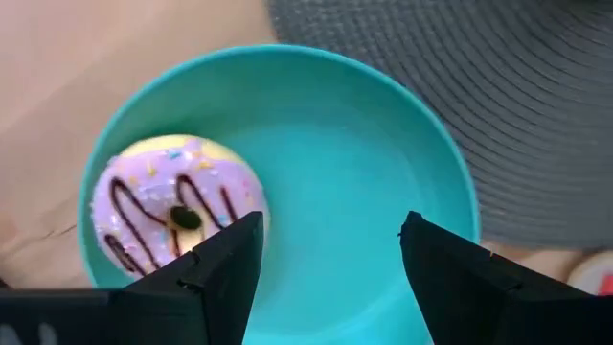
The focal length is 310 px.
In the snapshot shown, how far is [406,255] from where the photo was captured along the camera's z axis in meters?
0.100

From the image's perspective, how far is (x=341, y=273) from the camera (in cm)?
18.5

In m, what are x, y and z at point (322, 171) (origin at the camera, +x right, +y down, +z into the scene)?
(0.007, -0.002, 0.165)

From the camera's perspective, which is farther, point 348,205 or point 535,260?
point 535,260

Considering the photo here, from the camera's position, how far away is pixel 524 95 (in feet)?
0.538

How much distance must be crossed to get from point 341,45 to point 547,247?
17.9cm

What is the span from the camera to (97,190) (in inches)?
5.29

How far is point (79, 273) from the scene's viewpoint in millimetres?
189

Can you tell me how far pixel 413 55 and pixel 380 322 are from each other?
15.2cm

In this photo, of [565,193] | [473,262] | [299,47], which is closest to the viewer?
[473,262]

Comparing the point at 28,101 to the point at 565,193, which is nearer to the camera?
the point at 28,101

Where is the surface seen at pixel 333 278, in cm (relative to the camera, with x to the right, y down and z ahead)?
(1.5, 6.2, 18.7)

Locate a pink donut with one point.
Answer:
(172,208)

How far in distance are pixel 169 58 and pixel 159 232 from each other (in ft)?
0.278

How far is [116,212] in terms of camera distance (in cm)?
13.3

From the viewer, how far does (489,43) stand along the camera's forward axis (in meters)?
0.155

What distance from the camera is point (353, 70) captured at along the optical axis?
0.141 metres

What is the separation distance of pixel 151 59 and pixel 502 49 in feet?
0.580
